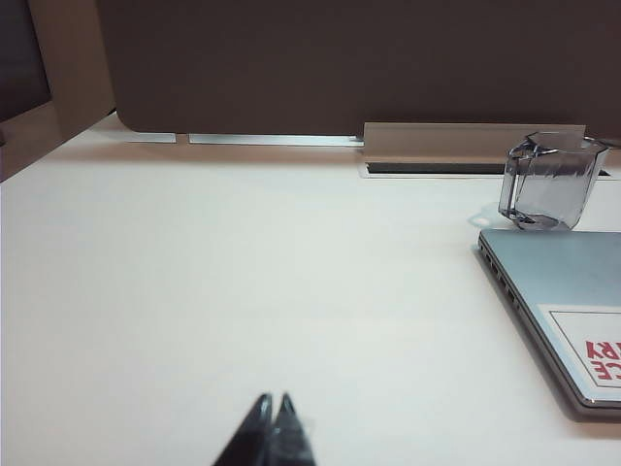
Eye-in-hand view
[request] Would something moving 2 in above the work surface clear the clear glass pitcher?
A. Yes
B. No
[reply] B.
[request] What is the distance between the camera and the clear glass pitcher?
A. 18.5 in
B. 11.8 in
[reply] A.
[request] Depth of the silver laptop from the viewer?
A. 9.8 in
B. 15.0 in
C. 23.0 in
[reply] B.
